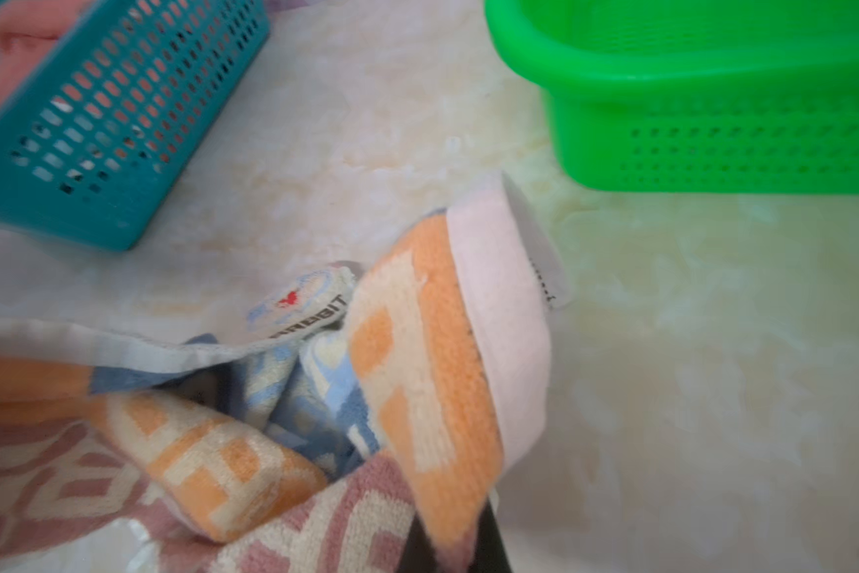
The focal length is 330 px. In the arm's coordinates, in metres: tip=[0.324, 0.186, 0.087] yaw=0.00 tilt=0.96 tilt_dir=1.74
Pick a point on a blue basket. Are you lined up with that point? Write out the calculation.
Blue basket: pixel (109, 154)
Going straight down, the gripper lands at: (485, 481)
Error right in the picture ≈ -0.263 m
Error up in the picture ≈ 0.206 m
Picture right, in the arm's axes = (cos(yaw), sin(yaw)) = (cos(0.00), sin(0.00)) = (1.000, 0.000)
Picture up, in the arm's axes = (-sin(yaw), cos(yaw)) = (0.000, 1.000)
Move = error right * picture right + error up * picture up = -0.263 * (1.000, 0.000) + 0.206 * (0.000, 1.000) = (-0.263, 0.206) m
Target = tip + move = (0.324, 0.186) + (-0.263, 0.206) = (0.061, 0.392) m
Length of the move = sqrt((-0.263)^2 + 0.206^2) = 0.334 m
Lined up (within 0.02 m)? 0.334 >= 0.02, so no
